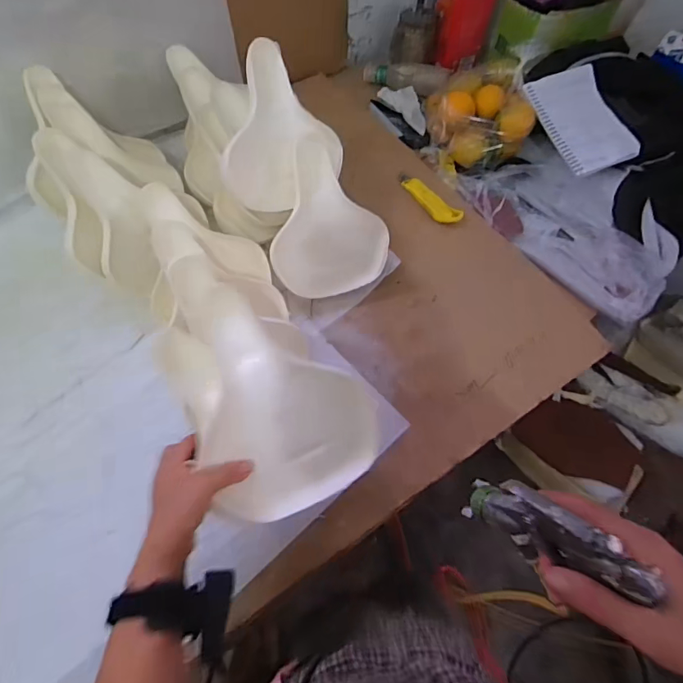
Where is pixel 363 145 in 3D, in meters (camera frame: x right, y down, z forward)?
(0.044, -0.412, 0.920)

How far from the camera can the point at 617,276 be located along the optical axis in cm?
83.1

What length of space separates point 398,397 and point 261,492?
11.42 inches

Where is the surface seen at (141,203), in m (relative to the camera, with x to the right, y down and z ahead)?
(-0.314, -0.218, 0.676)

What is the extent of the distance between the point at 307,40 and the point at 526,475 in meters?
1.29

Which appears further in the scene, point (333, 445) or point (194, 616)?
point (333, 445)

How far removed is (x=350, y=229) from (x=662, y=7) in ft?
3.88

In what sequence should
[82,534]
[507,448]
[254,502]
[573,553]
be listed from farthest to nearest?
1. [507,448]
2. [82,534]
3. [254,502]
4. [573,553]

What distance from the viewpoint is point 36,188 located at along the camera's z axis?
2.374ft

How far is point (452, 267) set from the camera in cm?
81.9

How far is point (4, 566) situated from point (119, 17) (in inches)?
34.45

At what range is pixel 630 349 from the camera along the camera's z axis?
63.86 inches

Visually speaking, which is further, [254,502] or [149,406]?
[149,406]

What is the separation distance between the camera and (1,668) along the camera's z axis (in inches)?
22.78

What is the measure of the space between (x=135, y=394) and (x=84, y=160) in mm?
365

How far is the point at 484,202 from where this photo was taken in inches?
35.45

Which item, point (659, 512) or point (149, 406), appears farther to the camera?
point (659, 512)

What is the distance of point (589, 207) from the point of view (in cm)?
88.3

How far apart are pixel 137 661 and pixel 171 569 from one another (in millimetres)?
72

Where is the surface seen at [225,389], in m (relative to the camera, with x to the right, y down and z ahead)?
(-0.126, 0.048, 0.490)

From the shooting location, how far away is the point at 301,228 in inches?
28.44

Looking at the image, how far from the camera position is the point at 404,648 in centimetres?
47.2

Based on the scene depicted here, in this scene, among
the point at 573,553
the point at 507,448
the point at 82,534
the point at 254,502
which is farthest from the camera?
the point at 507,448
